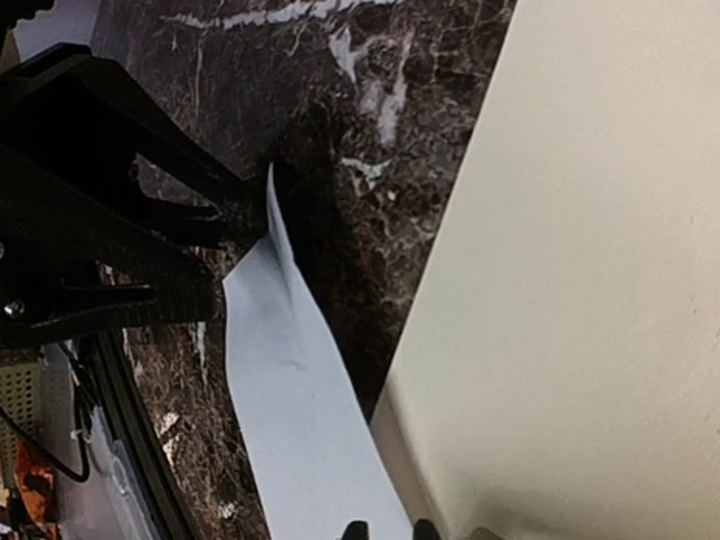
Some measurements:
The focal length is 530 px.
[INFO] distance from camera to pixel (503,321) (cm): 9.4
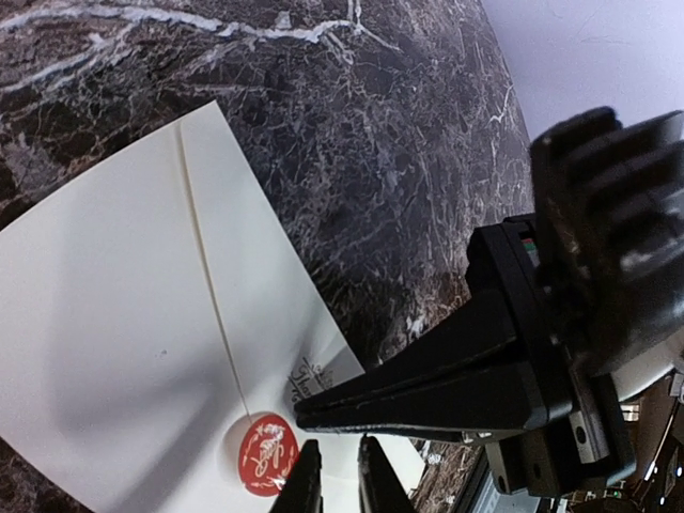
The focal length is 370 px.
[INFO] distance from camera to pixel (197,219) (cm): 10.5
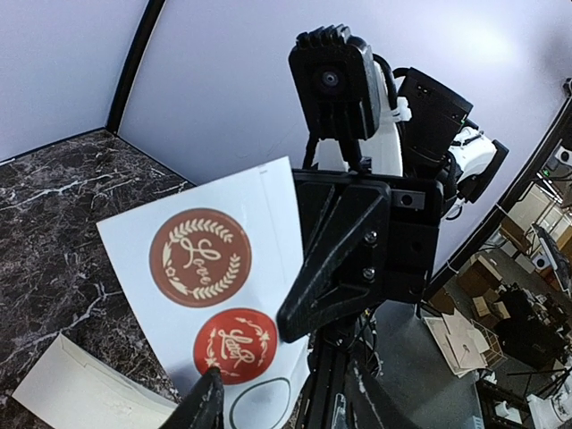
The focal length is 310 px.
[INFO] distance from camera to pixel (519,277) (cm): 331.7
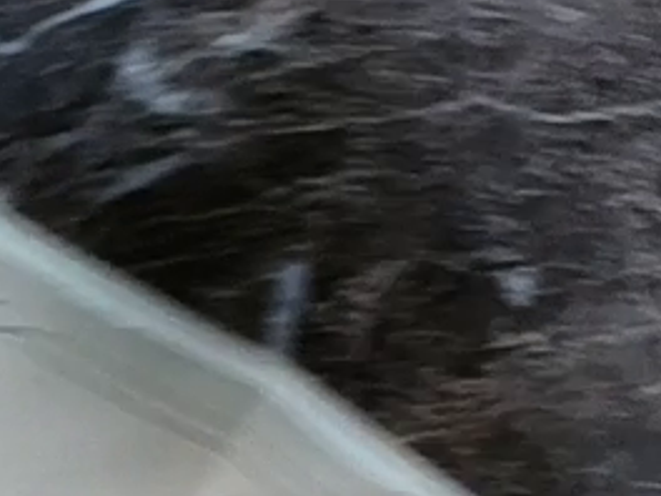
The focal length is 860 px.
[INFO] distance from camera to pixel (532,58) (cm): 17.7
